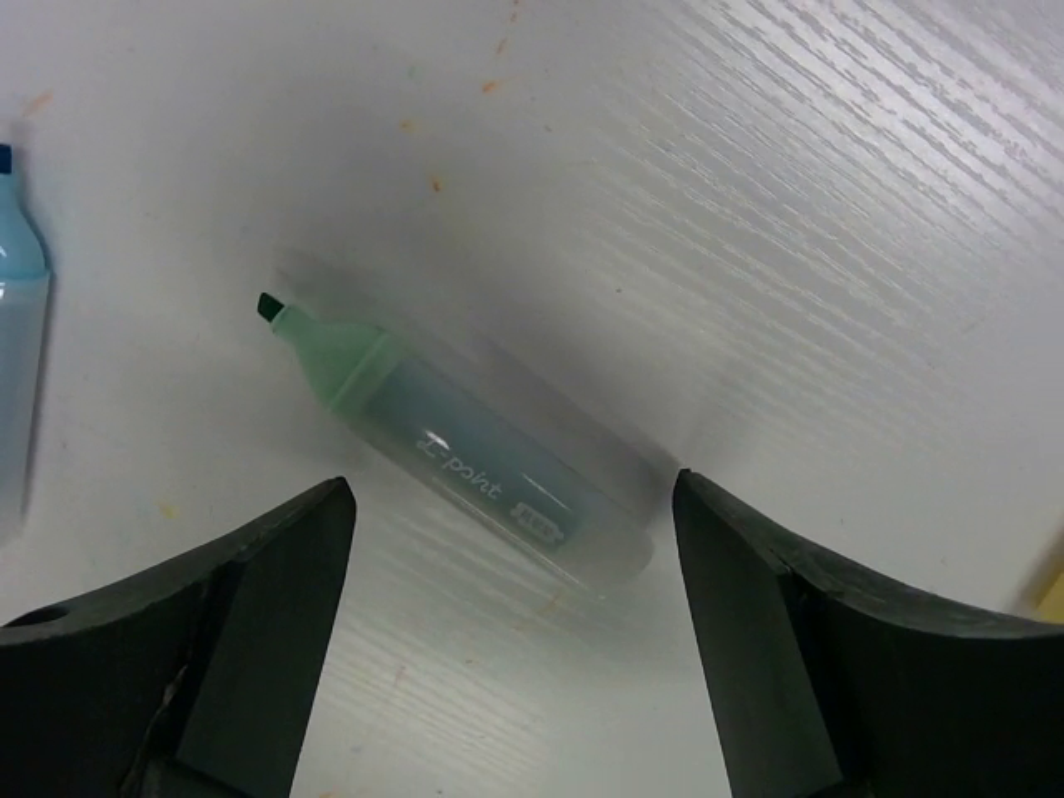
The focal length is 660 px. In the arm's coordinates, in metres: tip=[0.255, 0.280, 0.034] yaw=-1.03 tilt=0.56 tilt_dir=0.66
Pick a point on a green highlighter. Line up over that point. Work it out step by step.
Green highlighter: at (404, 408)
Going straight down, the gripper lands at: (514, 481)
Gap right in the image ≈ -0.024 m
Gap up in the image ≈ 0.019 m
Image right, in the arm's axes = (cos(yaw), sin(yaw)) = (cos(-1.03), sin(-1.03)) = (0.515, -0.857)
Image up, in the arm's axes = (-sin(yaw), cos(yaw)) = (0.857, 0.515)
Move = gap right × image right + gap up × image up = -0.024 × (0.515, -0.857) + 0.019 × (0.857, 0.515) = (0.004, 0.030) m
New position = tip + move = (0.255, 0.280) + (0.004, 0.030) = (0.259, 0.310) m
Length of the move = √(0.004² + 0.030²) = 0.030 m
Lined up already (within 0.02 m)? 0.030 ≥ 0.02, so no
